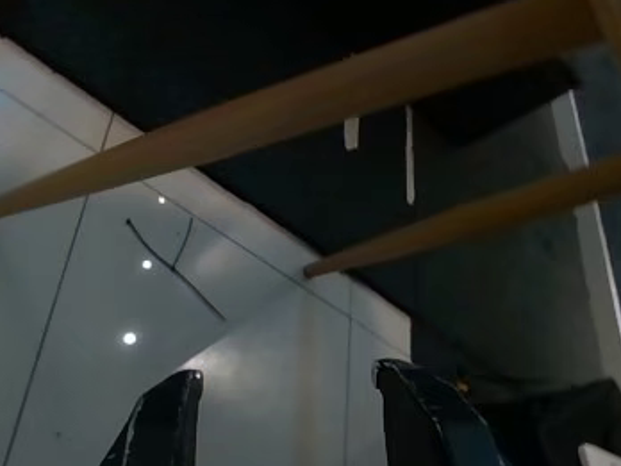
Query: Find the real distance, not the image one, between point (554,18) and the table legs at (338,91). (in millimeters)
If something is missing from the image, reply absent.
Result: about 164 mm
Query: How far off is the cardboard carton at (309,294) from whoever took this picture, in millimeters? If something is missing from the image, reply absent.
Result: absent
Query: Next, the distance between point (140,225) and point (102,97). (in millimeters)
Result: about 204 mm
